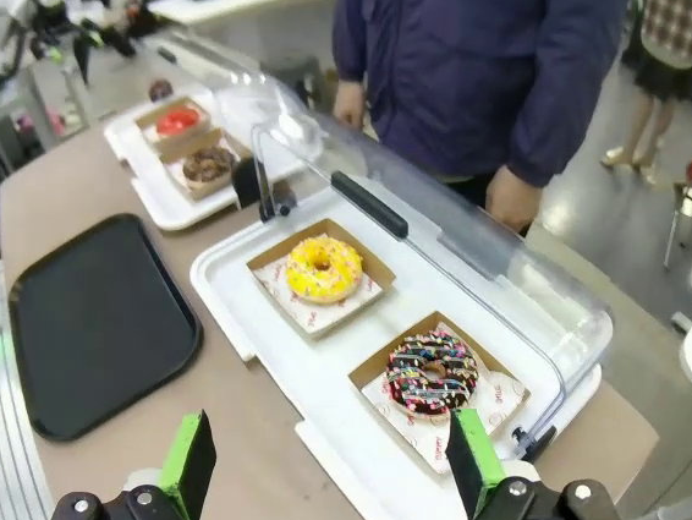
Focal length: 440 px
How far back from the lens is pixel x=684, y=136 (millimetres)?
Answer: 2323 millimetres.
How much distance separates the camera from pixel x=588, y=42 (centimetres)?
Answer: 44.5 centimetres.
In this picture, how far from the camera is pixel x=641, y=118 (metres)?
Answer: 1.792 metres.
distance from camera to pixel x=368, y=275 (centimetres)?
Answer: 54.8 centimetres.
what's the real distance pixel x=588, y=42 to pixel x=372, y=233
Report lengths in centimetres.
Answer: 38.8 centimetres.
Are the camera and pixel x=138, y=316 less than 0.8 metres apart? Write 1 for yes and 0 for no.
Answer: 1
